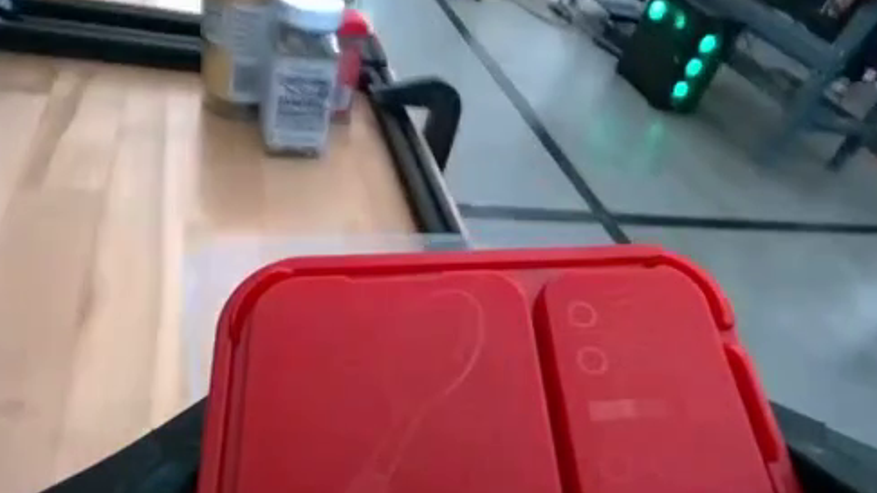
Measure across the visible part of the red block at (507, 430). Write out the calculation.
Physical span ≈ 6.5 cm
Endpoints: (204, 430), (778, 430)
Apparent span = 778 − 204 = 574 px
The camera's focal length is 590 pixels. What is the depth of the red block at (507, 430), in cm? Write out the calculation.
Distance = focal length × physical span ÷ apparent span = 590 × 6.5 ÷ 574 = 6.7 cm
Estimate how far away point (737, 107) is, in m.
3.21
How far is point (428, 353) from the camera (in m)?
0.07
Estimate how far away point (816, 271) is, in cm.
218.2
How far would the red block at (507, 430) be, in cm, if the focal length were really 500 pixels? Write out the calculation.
Distance = focal length × physical span ÷ apparent span = 500 × 6.5 ÷ 574 = 5.7 cm
